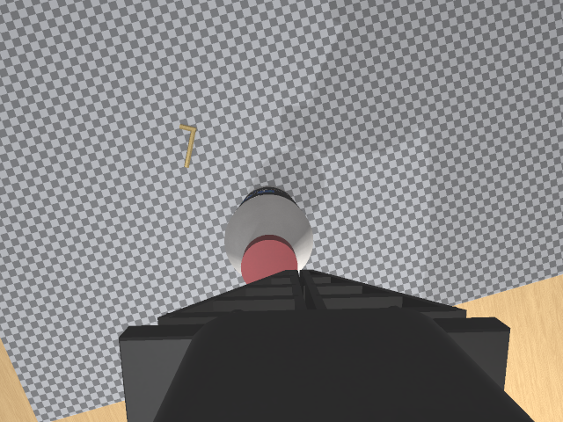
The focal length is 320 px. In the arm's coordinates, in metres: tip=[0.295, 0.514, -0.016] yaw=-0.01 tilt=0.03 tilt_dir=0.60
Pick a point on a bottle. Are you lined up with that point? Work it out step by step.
Bottle: pixel (267, 247)
Spot straight below the gripper: (291, 254)
Error right in the picture ≈ -0.012 m
Error up in the picture ≈ 0.004 m
Picture right, in the arm's axes = (cos(yaw), sin(yaw)) = (cos(-0.01), sin(-0.01)) = (1.000, -0.010)
Picture up, in the arm's axes = (-sin(yaw), cos(yaw)) = (0.010, 1.000)
Move = error right × picture right + error up × picture up = -0.012 × (1.000, -0.010) + 0.004 × (0.010, 1.000) = (-0.012, 0.004) m
New position = tip + move = (0.295, 0.514) + (-0.012, 0.004) = (0.283, 0.518) m
Distance to move = √((-0.012)² + 0.004²) = 0.013 m
Lined up (within 0.02 m)? 0.013 < 0.02, so yes
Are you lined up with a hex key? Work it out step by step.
Hex key: pixel (190, 142)
Spot straight below the gripper: (291, 254)
Error right in the picture ≈ -0.095 m
Error up in the picture ≈ 0.072 m
Picture right, in the arm's axes = (cos(yaw), sin(yaw)) = (cos(-0.01), sin(-0.01)) = (1.000, -0.010)
Picture up, in the arm's axes = (-sin(yaw), cos(yaw)) = (0.010, 1.000)
Move = error right × picture right + error up × picture up = -0.095 × (1.000, -0.010) + 0.072 × (0.010, 1.000) = (-0.094, 0.073) m
New position = tip + move = (0.295, 0.514) + (-0.094, 0.073) = (0.201, 0.587) m
Distance to move = √((-0.094)² + 0.073²) = 0.119 m
Lined up (within 0.02 m)? 0.119 ≥ 0.02, so no
